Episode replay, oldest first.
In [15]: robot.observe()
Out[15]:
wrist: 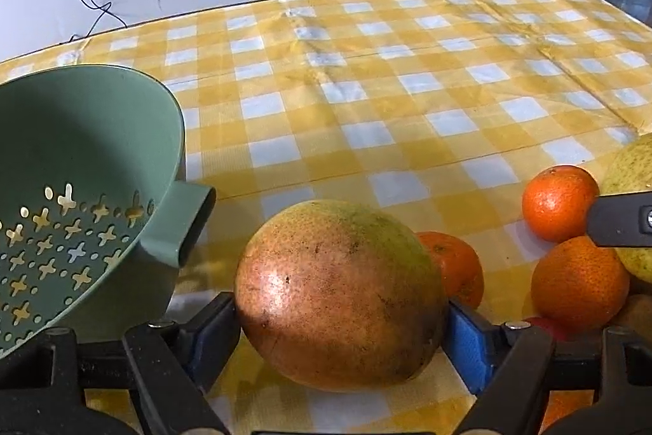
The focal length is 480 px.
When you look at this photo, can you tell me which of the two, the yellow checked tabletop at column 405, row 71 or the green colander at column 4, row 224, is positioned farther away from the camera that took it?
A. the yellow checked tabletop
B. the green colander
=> A
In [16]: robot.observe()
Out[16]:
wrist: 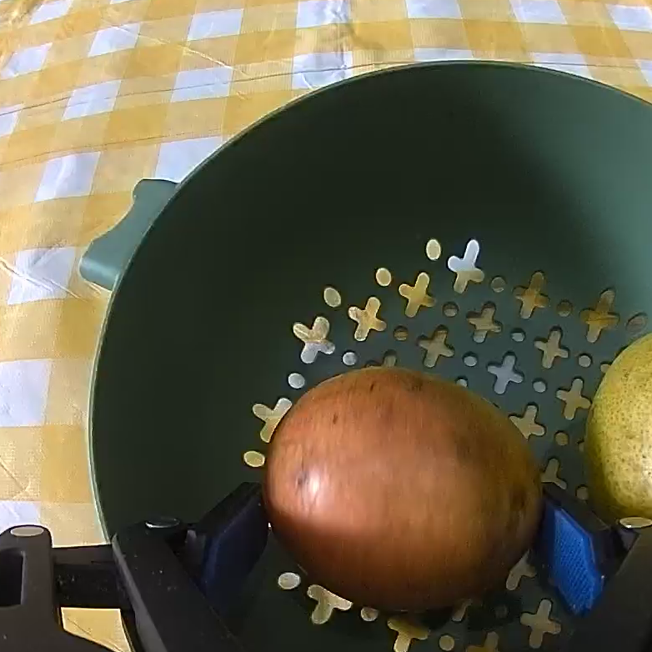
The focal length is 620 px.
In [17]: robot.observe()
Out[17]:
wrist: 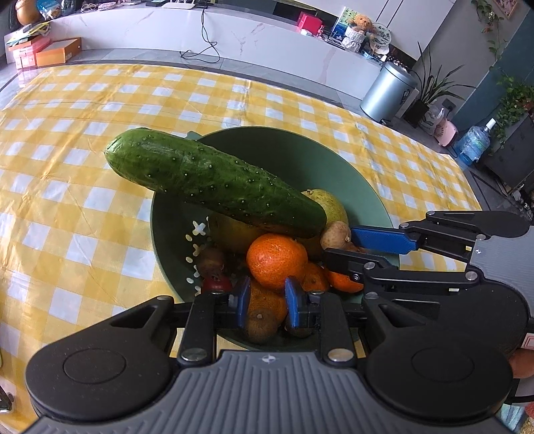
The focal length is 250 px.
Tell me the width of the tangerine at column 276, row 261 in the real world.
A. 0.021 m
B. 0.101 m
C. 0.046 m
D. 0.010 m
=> C
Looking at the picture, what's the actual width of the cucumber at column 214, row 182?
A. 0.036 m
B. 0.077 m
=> A
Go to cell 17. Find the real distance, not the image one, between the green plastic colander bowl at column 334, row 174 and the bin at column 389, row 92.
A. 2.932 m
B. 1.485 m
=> B
